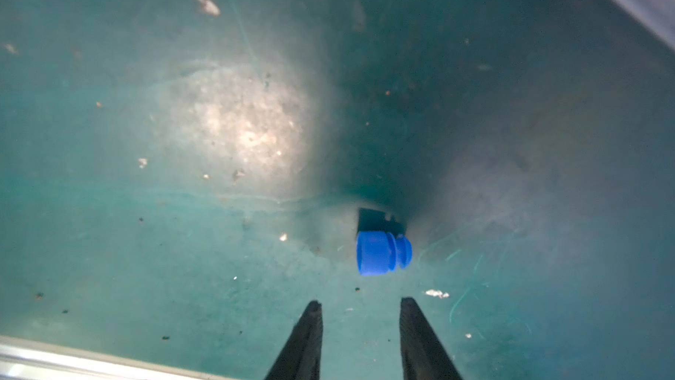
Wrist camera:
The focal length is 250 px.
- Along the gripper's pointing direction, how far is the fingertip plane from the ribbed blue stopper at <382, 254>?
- 0.9 centimetres in the pointing direction.
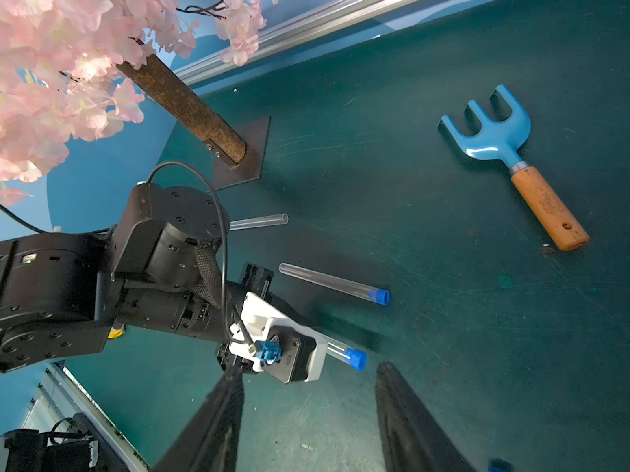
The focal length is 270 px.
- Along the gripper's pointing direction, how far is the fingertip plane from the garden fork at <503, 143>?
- 24.2 centimetres in the pointing direction.
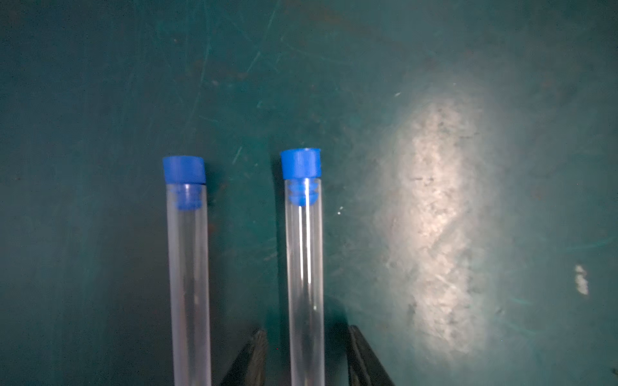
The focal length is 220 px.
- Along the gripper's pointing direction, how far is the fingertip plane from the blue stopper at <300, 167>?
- 1.9 centimetres in the pointing direction.
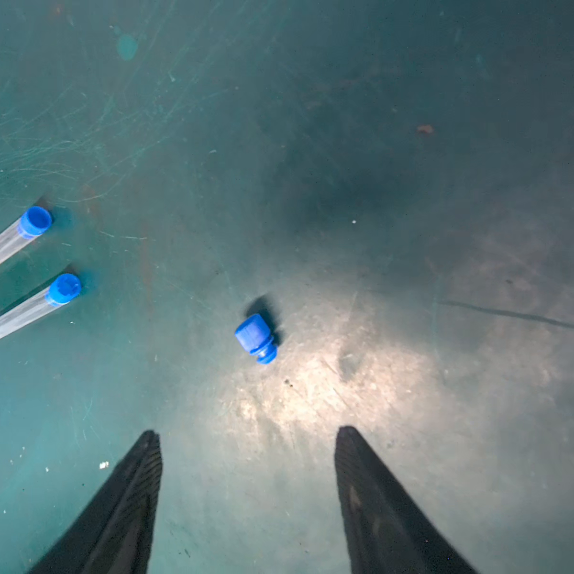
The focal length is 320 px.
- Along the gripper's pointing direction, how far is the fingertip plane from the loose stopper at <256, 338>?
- 5.9 centimetres in the pointing direction.
